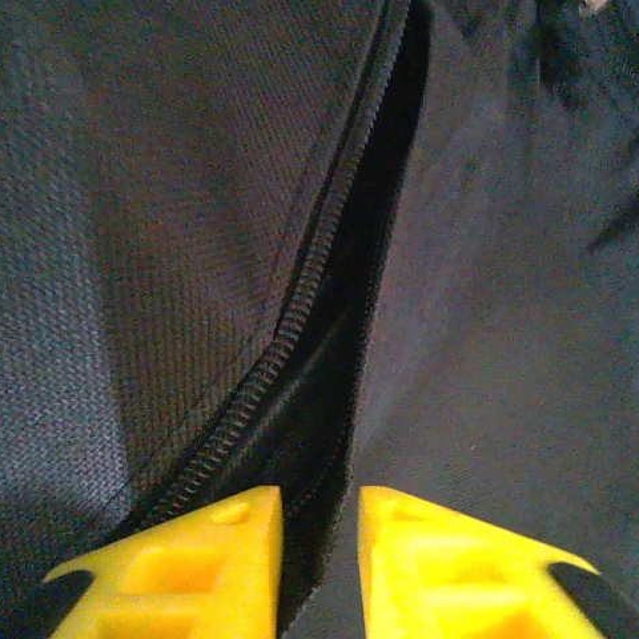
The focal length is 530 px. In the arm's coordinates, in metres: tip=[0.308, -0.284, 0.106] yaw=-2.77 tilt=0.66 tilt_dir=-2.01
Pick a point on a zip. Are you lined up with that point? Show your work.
Zip: pixel (285, 345)
Going straight down, the gripper lands at: (298, 498)
Gap right in the image ~ -0.003 m
Gap up in the image ~ 0.029 m
Image right, in the arm's axes = (cos(yaw), sin(yaw)) = (cos(-2.77), sin(-2.77)) = (-0.932, -0.363)
Image up, in the arm's axes = (-sin(yaw), cos(yaw)) = (0.363, -0.932)
Move = gap right * image right + gap up * image up = -0.003 * (-0.932, -0.363) + 0.029 * (0.363, -0.932) = (0.013, -0.026) m
New position = tip + move = (0.308, -0.284) + (0.013, -0.026) = (0.321, -0.310) m
Length of the move = sqrt(0.013**2 + (-0.026)**2) = 0.029 m
Lined up (within 0.02 m)? 0.029 >= 0.02, so no
